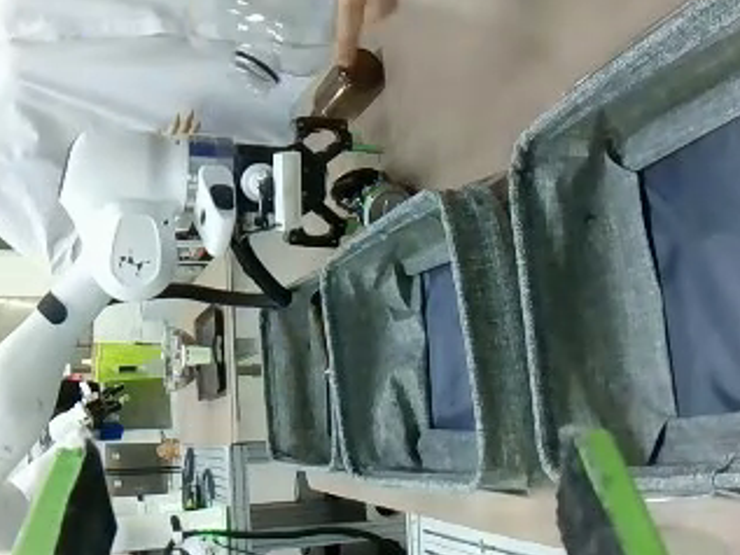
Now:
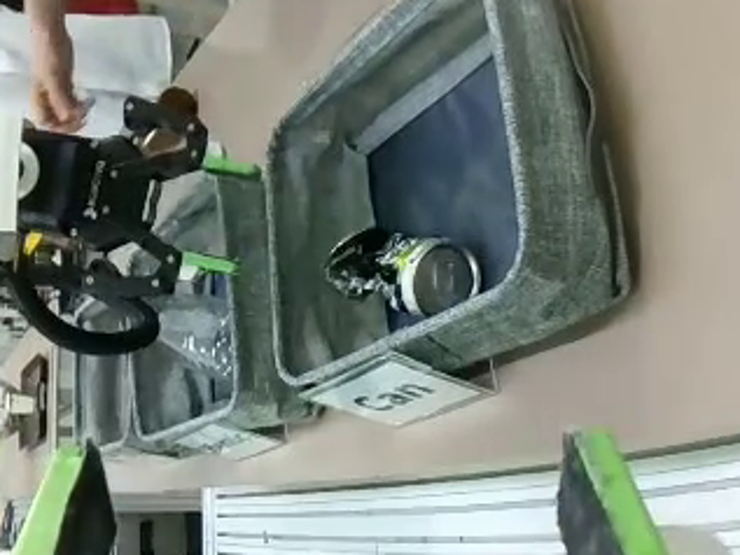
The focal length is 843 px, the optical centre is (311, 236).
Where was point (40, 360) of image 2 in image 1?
[214, 311]
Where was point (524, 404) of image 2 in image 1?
out of view
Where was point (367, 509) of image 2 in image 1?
hidden
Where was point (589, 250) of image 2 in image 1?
out of view
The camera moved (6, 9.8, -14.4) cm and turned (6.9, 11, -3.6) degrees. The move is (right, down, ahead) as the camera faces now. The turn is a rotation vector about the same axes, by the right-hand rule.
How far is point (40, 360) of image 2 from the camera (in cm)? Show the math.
Same point in image 1: (214, 311)
Lens distortion: too large to triangulate
Estimated depth ≈ 261.1 cm
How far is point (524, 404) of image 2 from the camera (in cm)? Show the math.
Same point in image 1: out of view, so can't triangulate
Estimated depth ≈ 50.1 cm
